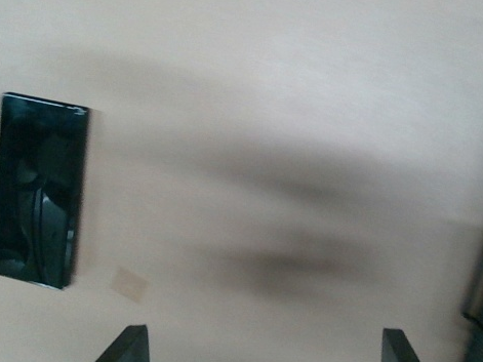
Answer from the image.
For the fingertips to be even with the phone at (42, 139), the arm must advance 0.174 m.
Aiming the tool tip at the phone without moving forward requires 0.196 m to the left and 0.084 m up.
